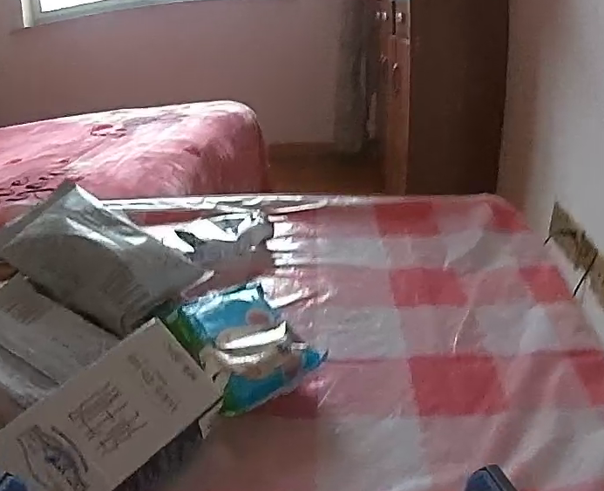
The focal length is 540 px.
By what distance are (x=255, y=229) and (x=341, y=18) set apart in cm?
231.5

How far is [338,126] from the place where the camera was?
2650 millimetres

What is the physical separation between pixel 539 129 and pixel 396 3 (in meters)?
0.712

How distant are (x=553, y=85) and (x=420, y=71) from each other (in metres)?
0.448

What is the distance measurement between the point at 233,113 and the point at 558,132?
3.079 feet

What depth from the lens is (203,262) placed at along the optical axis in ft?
1.406

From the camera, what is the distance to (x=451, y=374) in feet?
1.030

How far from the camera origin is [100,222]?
1.203 feet

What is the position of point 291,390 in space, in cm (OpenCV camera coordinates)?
(-0.5, 8.1, 29.4)

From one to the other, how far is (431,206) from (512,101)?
115.7 centimetres

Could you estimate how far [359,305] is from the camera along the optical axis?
1.257 ft

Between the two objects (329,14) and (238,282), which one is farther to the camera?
(329,14)

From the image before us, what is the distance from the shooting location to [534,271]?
41.6 centimetres

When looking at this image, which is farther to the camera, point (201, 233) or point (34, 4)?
point (34, 4)

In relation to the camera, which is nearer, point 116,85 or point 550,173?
point 550,173

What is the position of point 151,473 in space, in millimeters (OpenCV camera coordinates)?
(-73, 110, 237)

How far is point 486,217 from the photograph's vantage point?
0.488 m

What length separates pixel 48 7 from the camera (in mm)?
2584

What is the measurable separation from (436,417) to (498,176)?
149.4cm

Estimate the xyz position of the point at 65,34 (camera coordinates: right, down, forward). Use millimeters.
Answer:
(-1221, -1178, 2537)

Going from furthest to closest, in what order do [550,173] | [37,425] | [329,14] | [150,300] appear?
[329,14] → [550,173] → [150,300] → [37,425]

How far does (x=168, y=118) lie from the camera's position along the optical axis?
1.525 m

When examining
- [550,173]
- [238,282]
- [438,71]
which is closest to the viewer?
[238,282]
